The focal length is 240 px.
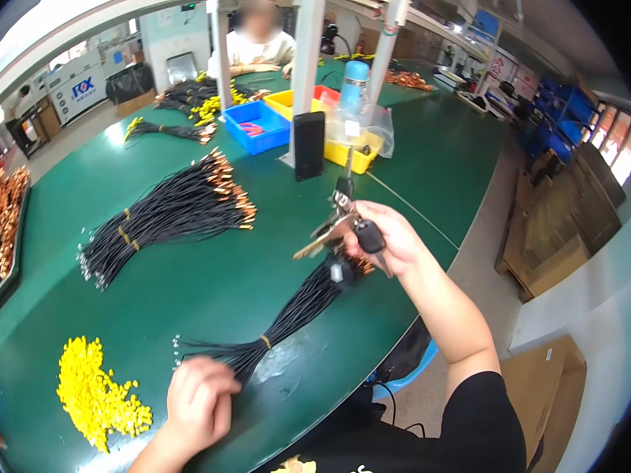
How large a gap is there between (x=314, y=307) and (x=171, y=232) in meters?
0.33

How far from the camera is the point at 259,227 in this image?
0.48 metres

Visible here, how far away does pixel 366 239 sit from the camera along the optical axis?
0.28m

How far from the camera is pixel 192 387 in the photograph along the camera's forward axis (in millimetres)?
168

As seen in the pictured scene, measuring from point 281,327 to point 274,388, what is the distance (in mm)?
102

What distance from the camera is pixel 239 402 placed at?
29.3cm

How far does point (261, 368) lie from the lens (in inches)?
12.80

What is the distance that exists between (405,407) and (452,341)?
3.167 ft

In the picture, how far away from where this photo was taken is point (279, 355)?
1.120 feet

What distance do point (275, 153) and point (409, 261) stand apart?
472 mm

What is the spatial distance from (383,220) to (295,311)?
0.20 m

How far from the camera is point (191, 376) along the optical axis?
6.91 inches

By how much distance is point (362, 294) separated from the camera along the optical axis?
42.2cm

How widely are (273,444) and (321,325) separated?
217 millimetres

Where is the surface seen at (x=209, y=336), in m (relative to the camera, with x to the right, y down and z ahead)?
(-0.175, 0.167, 0.349)

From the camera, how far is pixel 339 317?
0.39 meters

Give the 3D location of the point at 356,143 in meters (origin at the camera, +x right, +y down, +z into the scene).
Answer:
(0.112, -0.247, 0.600)

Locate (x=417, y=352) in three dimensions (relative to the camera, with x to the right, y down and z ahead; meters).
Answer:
(0.312, 0.339, 0.612)
